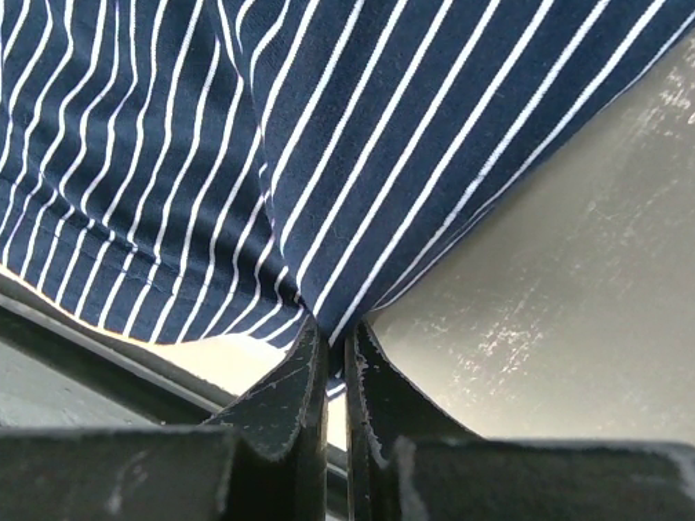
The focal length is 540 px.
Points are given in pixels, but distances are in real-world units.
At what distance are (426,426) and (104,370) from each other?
0.19 meters

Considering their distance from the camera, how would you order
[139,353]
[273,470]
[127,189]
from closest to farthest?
[273,470] < [127,189] < [139,353]

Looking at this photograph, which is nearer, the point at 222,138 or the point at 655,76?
the point at 655,76

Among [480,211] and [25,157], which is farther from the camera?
[25,157]

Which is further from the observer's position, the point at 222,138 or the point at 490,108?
the point at 222,138

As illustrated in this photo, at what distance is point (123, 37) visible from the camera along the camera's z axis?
12.7cm

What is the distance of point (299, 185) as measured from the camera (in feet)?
0.40

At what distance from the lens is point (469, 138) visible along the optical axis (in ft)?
0.35

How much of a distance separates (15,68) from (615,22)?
0.471ft

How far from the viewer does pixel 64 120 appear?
0.14 metres

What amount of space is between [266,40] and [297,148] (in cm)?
2.3

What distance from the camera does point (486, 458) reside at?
0.03m

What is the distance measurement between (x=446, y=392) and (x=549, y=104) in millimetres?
89

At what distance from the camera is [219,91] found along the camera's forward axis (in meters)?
0.13

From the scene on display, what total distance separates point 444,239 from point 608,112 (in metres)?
0.04

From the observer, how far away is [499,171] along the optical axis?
109 mm

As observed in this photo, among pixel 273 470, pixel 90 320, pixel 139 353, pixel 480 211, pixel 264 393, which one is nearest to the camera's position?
pixel 273 470

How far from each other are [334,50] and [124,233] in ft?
0.28

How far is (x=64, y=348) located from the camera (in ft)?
0.75

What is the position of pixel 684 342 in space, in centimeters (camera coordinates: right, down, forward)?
(7.8, 1.9, 12.3)

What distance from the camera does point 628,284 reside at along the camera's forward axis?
12.0cm

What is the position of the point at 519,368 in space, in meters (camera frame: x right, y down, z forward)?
(0.046, 0.029, 0.143)

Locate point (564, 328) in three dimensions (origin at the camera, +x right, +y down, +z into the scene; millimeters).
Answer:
(53, 17, 132)
